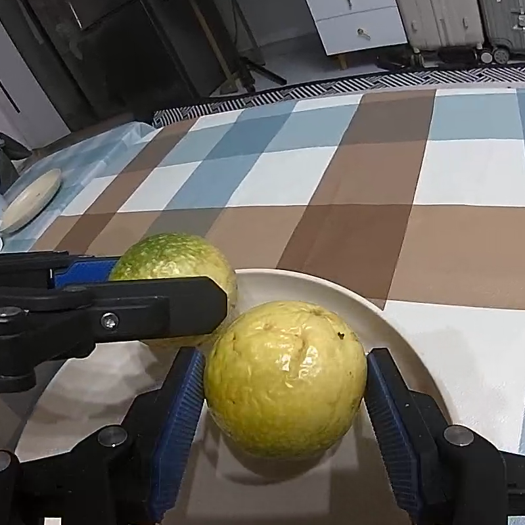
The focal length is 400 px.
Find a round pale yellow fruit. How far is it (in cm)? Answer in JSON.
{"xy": [288, 368], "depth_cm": 10.0}
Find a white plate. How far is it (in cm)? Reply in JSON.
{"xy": [22, 211], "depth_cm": 72.5}
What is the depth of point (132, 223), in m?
0.321
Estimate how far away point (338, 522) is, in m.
0.114
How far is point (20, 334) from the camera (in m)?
0.080
